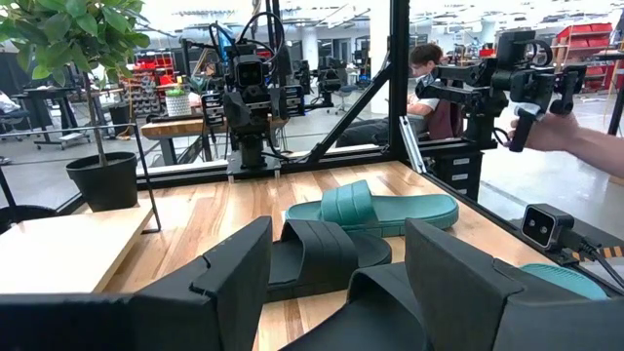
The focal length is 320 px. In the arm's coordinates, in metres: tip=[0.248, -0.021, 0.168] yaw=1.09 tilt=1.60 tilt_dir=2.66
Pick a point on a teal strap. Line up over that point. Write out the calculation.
Teal strap: pixel (347, 210)
Where the gripper would land: below the image
Gap right in the image: about 0.027 m
Gap up in the image: about 0.327 m
Image right, in the arm's axes = (cos(yaw), sin(yaw)) = (cos(1.09), sin(1.09)) = (0.462, 0.887)
Image up, in the arm's axes = (-sin(yaw), cos(yaw)) = (-0.887, 0.462)
Move = gap right * image right + gap up * image up = 0.027 * (0.462, 0.887) + 0.327 * (-0.887, 0.462) = (-0.278, 0.175) m
New position = tip + move = (0.248, -0.021) + (-0.278, 0.175) = (-0.030, 0.154) m
Length of the move = sqrt((-0.278)^2 + 0.175^2) = 0.328 m
Lined up to begin with (within 0.02 m)? 0.328 >= 0.02, so no
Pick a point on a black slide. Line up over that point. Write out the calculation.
Black slide: pixel (319, 254)
Where the gripper would land: below the image
Gap right in the image: about -0.016 m
Gap up in the image: about 0.216 m
Image right, in the arm's axes = (cos(yaw), sin(yaw)) = (cos(1.09), sin(1.09)) = (0.462, 0.887)
Image up, in the arm's axes = (-sin(yaw), cos(yaw)) = (-0.887, 0.462)
Move = gap right * image right + gap up * image up = -0.016 * (0.462, 0.887) + 0.216 * (-0.887, 0.462) = (-0.199, 0.086) m
New position = tip + move = (0.248, -0.021) + (-0.199, 0.086) = (0.049, 0.065) m
Length of the move = sqrt((-0.199)^2 + 0.086^2) = 0.217 m
Lined up to begin with (within 0.02 m)? 0.217 >= 0.02, so no
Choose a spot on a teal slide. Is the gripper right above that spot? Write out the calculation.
Teal slide: pixel (367, 214)
Where the gripper would land: below the image
Gap right in the image: about 0.055 m
Gap up in the image: about 0.321 m
Image right, in the arm's axes = (cos(yaw), sin(yaw)) = (cos(1.09), sin(1.09)) = (0.462, 0.887)
Image up, in the arm's axes = (-sin(yaw), cos(yaw)) = (-0.887, 0.462)
Move = gap right * image right + gap up * image up = 0.055 * (0.462, 0.887) + 0.321 * (-0.887, 0.462) = (-0.259, 0.197) m
New position = tip + move = (0.248, -0.021) + (-0.259, 0.197) = (-0.011, 0.176) m
Length of the move = sqrt((-0.259)^2 + 0.197^2) = 0.325 m
Lined up (within 0.02 m)? 0.325 >= 0.02, so no
